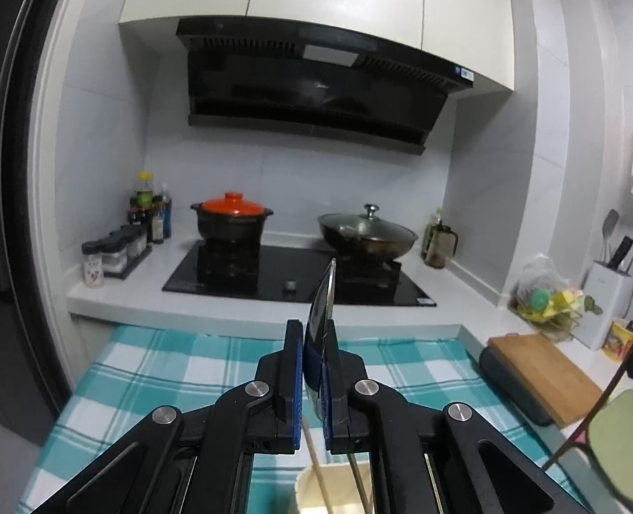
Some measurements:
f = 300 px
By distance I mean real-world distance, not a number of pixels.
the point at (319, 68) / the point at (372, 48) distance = 199 millimetres.
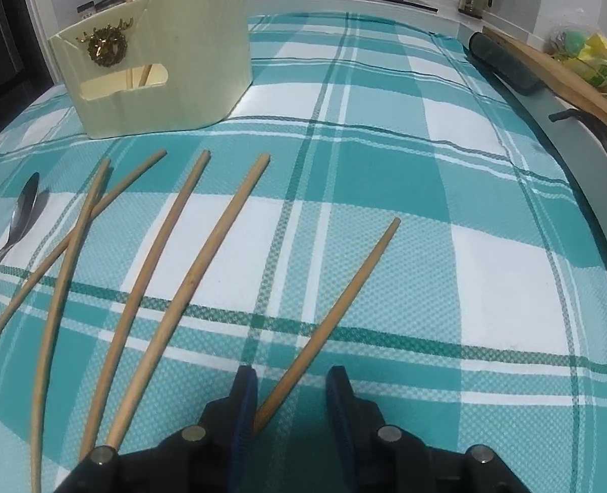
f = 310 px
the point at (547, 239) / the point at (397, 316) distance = 139 millimetres.
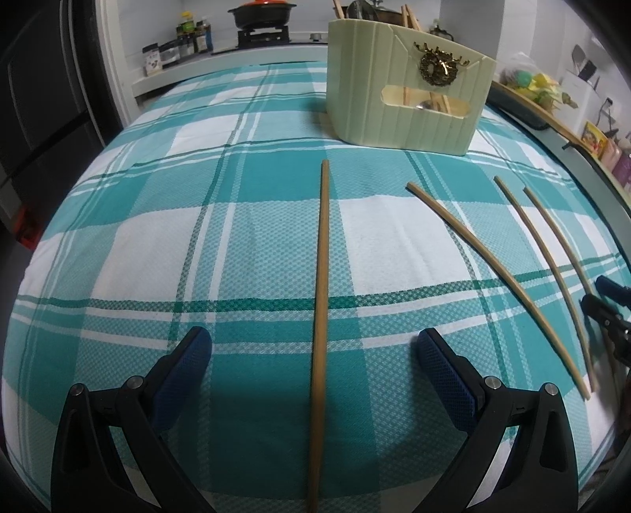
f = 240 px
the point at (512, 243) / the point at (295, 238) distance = 169 millimetres.
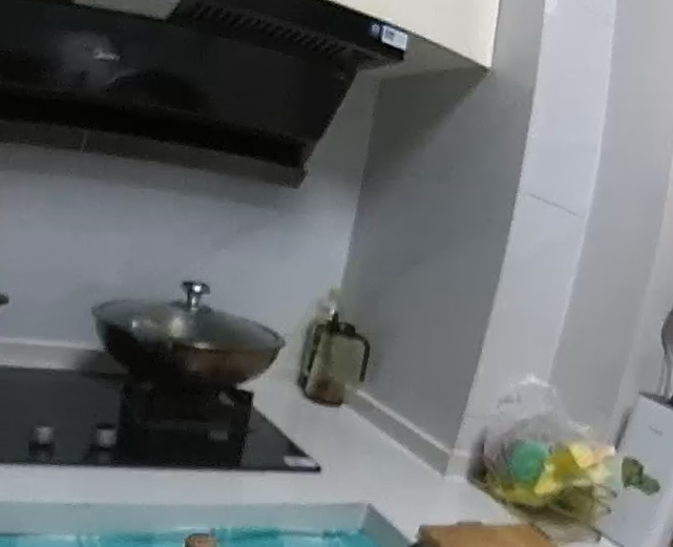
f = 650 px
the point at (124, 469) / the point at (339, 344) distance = 627 millimetres.
